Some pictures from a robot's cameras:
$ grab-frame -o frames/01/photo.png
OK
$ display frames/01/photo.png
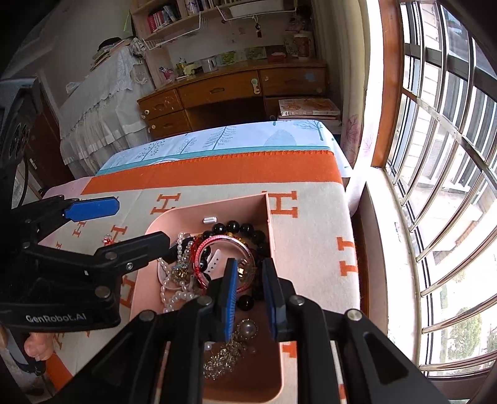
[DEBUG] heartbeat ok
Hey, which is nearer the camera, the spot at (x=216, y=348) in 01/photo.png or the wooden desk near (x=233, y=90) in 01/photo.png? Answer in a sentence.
The spot at (x=216, y=348) in 01/photo.png is nearer the lens.
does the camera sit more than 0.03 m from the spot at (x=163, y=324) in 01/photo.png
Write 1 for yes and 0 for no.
1
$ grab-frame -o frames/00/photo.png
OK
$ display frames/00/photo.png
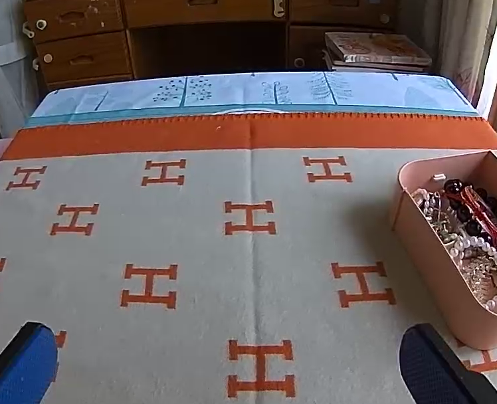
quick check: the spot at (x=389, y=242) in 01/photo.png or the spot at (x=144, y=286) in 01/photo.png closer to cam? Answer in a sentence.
The spot at (x=144, y=286) in 01/photo.png is in front.
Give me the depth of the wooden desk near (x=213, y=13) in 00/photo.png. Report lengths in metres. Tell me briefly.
Roughly 1.132 m from the viewpoint.
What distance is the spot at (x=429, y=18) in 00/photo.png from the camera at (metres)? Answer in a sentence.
That's 0.973 m.
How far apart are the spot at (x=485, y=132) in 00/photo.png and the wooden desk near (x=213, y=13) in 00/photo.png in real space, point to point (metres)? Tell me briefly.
Best guess: 0.902 m.
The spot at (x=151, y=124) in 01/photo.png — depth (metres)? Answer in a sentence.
The camera is 1.110 m from the spot at (x=151, y=124) in 01/photo.png.
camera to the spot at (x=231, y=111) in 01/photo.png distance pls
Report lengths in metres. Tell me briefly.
Roughly 1.117 m.
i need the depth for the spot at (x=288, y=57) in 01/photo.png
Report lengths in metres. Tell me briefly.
About 0.867 m from the camera.
